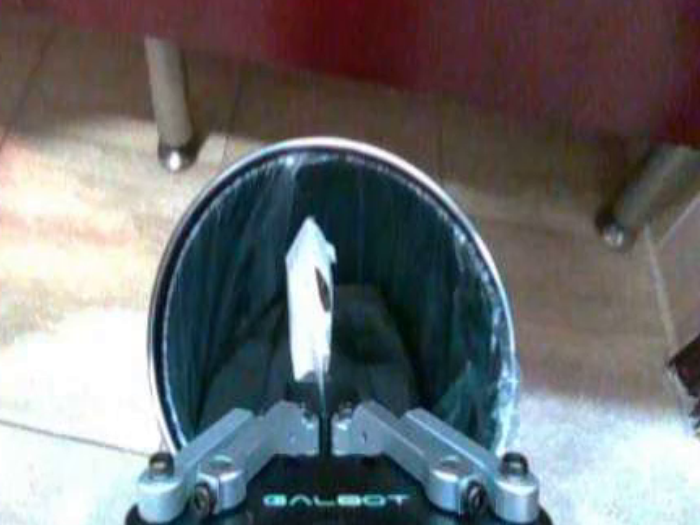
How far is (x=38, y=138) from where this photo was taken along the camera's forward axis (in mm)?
685

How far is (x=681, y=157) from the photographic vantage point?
65.1cm

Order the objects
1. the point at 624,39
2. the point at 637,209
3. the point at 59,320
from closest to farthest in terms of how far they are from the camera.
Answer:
the point at 624,39 → the point at 59,320 → the point at 637,209

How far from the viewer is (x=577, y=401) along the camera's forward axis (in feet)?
2.123

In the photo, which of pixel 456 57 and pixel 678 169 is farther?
pixel 678 169

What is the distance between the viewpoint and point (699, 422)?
0.642 meters

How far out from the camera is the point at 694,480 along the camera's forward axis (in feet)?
2.058

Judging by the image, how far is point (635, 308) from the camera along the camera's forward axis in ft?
2.335

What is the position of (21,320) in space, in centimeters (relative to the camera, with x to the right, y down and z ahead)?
(-38.4, 5.1, 58.1)

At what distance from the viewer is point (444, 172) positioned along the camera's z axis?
0.762 m

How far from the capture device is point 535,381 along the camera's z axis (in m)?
0.652

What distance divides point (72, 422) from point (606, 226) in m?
0.688

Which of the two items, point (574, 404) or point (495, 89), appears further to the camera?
point (574, 404)

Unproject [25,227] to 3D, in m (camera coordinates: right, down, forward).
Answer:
(-0.414, -0.033, 0.629)

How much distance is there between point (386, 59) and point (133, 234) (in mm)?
359

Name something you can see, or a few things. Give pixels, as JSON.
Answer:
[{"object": "packet", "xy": [305, 298]}, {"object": "black trash bin", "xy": [195, 260]}]

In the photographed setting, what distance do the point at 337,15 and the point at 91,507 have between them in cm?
44.0

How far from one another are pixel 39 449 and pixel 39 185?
0.272m
